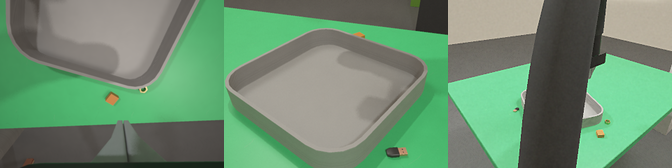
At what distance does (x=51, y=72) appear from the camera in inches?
11.76

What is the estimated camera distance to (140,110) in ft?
1.169

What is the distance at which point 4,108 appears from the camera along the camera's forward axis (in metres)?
0.335

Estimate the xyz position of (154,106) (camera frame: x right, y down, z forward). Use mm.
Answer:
(121, 64, 354)

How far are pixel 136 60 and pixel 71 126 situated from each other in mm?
1282

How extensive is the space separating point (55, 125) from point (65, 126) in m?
1.093

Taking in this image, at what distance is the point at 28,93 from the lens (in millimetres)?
320

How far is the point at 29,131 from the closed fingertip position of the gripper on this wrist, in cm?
160.6

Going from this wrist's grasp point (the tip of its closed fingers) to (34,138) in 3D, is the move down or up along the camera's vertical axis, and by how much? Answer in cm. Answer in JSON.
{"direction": "down", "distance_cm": 56.8}

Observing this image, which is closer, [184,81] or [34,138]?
[184,81]

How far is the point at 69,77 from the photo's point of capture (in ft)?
1.004

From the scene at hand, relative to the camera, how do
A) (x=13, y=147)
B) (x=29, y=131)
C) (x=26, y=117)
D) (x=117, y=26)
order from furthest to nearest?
(x=13, y=147)
(x=29, y=131)
(x=26, y=117)
(x=117, y=26)

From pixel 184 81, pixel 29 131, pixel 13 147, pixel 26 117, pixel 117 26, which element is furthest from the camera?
pixel 13 147

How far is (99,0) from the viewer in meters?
0.240

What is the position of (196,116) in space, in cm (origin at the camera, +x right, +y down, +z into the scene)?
(25.2, 9.5, 37.4)

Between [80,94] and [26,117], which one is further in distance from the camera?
[26,117]

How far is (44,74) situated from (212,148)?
211.5cm

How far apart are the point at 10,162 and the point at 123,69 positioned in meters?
2.060

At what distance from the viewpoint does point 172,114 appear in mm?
368

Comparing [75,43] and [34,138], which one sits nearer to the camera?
[75,43]

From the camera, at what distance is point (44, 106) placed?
0.338m

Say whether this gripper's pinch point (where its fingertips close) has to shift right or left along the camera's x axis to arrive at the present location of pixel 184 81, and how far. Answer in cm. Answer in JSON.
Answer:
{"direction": "right", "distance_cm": 17.5}

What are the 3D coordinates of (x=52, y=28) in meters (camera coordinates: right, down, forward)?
(-0.121, -0.114, 0.256)

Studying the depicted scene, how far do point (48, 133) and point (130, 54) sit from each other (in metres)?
1.460

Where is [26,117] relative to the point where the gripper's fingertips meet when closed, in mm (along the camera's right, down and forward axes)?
(-250, 54, 231)

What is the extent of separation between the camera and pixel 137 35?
26.8 centimetres

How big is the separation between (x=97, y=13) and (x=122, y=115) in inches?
10.37
